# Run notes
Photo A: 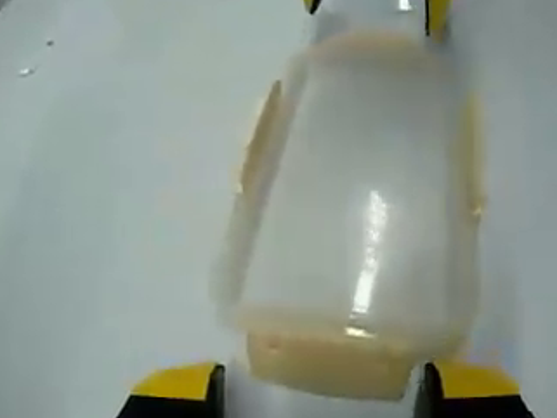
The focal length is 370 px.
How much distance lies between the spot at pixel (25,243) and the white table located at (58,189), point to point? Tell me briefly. Looks like 5 cm.
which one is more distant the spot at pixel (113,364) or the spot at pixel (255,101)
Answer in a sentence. The spot at pixel (255,101) is farther.
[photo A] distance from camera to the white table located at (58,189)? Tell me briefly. Estimated at 23 cm.
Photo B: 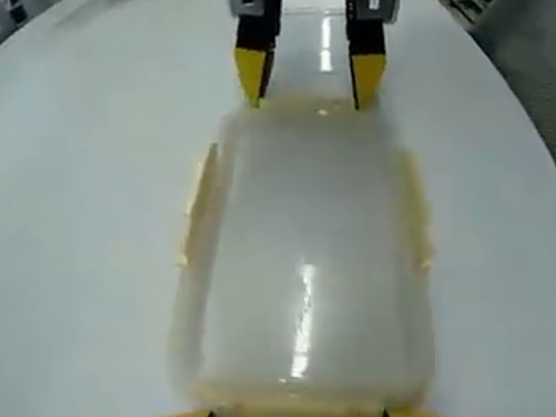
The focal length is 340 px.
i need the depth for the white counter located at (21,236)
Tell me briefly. Looks like 20 cm.
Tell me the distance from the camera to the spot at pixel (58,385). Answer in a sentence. That's 13 cm.
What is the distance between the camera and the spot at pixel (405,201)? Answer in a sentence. I'd estimate 18 cm.
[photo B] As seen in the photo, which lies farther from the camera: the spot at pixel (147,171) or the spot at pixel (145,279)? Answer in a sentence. The spot at pixel (147,171), it's more distant.
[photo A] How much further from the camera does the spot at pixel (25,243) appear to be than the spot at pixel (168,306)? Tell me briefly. By about 4 cm.
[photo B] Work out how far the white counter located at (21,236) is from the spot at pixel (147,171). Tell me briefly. Looks like 11 cm.
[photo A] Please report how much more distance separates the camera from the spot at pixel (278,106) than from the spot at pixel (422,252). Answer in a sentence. It's 6 cm deeper.
